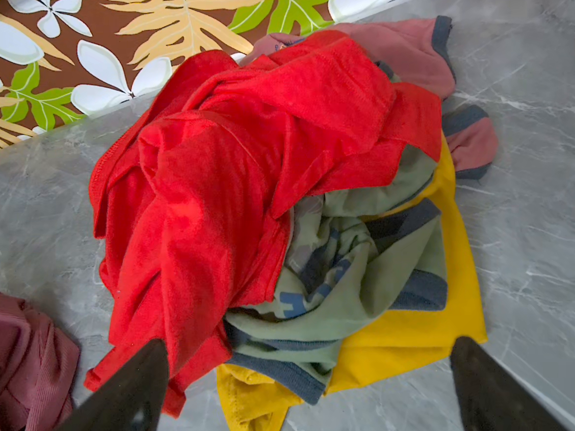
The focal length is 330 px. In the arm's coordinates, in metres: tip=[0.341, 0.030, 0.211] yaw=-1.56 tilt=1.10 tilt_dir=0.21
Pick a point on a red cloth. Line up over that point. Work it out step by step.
Red cloth: pixel (289, 127)
Where the gripper would land: (398, 386)
Gap right in the picture ~ -0.030 m
Gap up in the picture ~ 0.131 m
Picture right, in the arm's axes = (cos(yaw), sin(yaw)) = (cos(-1.56), sin(-1.56)) = (0.011, -1.000)
Picture up, in the arm's axes = (-sin(yaw), cos(yaw)) = (1.000, 0.011)
Move = gap right * picture right + gap up * picture up = -0.030 * (0.011, -1.000) + 0.131 * (1.000, 0.011) = (0.131, 0.031) m
Target = tip + move = (0.341, 0.030) + (0.131, 0.031) = (0.472, 0.061) m
Length of the move = sqrt(0.131**2 + 0.031**2) = 0.135 m
Lined up to begin with (within 0.02 m)? 0.135 >= 0.02, so no
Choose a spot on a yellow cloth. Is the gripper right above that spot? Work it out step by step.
Yellow cloth: pixel (406, 340)
Where the gripper would land: (398, 386)
Gap right in the picture ~ 0.013 m
Gap up in the picture ~ 0.027 m
Picture right, in the arm's axes = (cos(yaw), sin(yaw)) = (cos(-1.56), sin(-1.56)) = (0.011, -1.000)
Picture up, in the arm's axes = (-sin(yaw), cos(yaw)) = (1.000, 0.011)
Move = gap right * picture right + gap up * picture up = 0.013 * (0.011, -1.000) + 0.027 * (1.000, 0.011) = (0.027, -0.013) m
Target = tip + move = (0.341, 0.030) + (0.027, -0.013) = (0.368, 0.017) m
Length of the move = sqrt(0.027**2 + (-0.013)**2) = 0.030 m
Lined up (within 0.02 m)? 0.030 >= 0.02, so no
